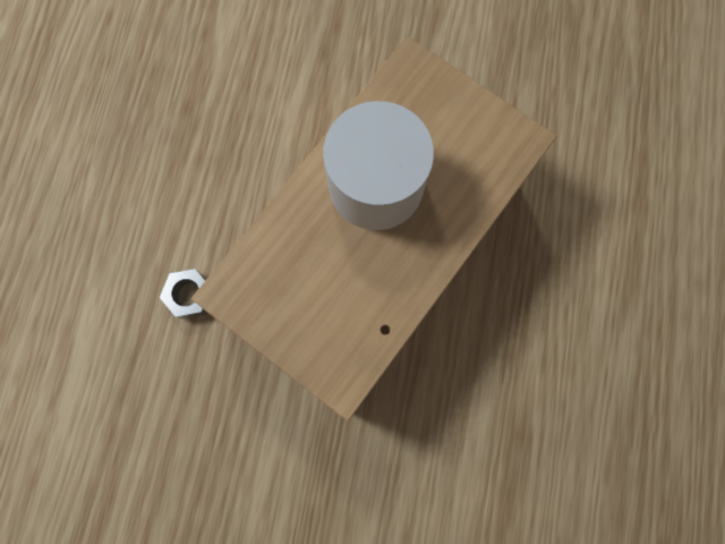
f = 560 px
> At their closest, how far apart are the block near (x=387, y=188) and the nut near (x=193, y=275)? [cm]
~1.1 cm.
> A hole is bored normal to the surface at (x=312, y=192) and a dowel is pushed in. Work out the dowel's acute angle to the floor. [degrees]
~90°.
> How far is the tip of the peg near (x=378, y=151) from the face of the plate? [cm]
~4.0 cm.
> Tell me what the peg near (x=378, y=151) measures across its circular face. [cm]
~4.7 cm.
